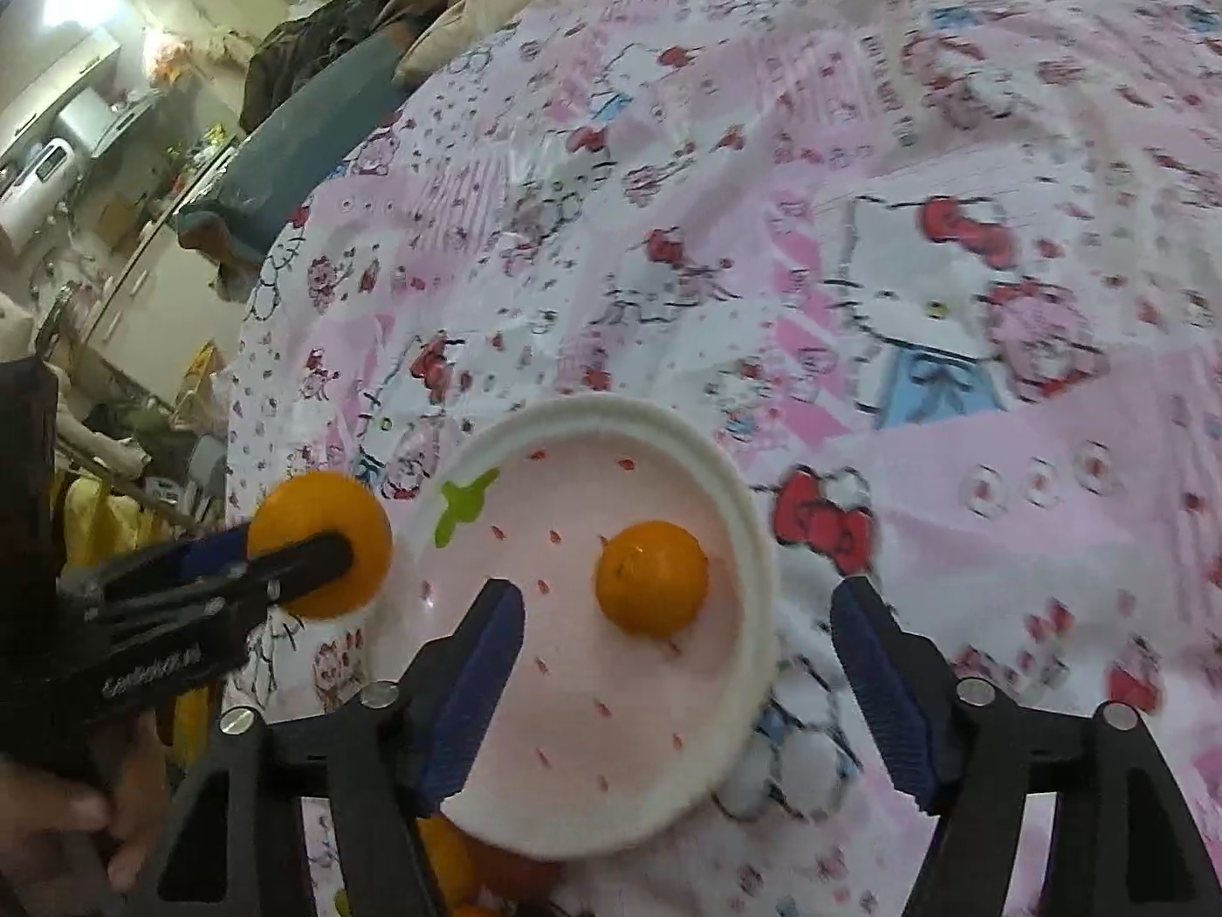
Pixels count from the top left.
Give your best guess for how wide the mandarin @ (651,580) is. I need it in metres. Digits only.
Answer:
0.043
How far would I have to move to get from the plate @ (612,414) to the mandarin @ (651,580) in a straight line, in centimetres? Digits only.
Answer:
8.3
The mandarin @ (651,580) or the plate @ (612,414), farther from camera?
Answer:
plate
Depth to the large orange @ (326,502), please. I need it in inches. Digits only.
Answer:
6.7
